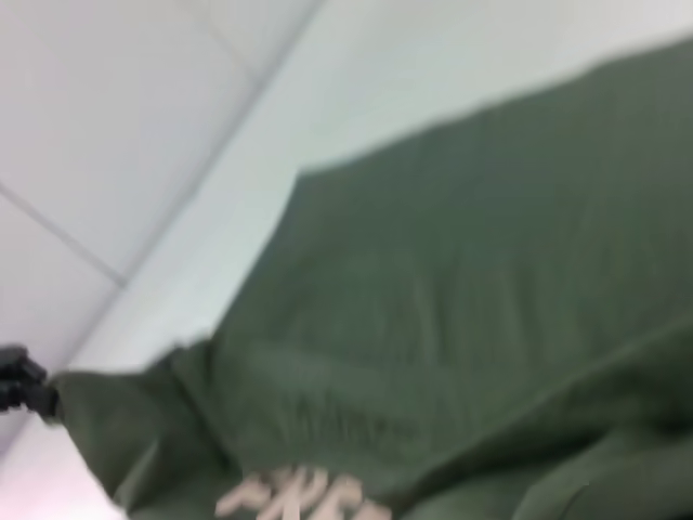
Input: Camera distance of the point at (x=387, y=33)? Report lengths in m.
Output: It's roughly 0.825 m from the lens.
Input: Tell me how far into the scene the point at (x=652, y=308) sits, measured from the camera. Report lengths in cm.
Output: That's 31.7 cm.
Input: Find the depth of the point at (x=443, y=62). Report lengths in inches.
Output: That's 25.9 in.
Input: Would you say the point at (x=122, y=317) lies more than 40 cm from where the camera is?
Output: Yes
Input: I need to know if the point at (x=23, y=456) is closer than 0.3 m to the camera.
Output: No
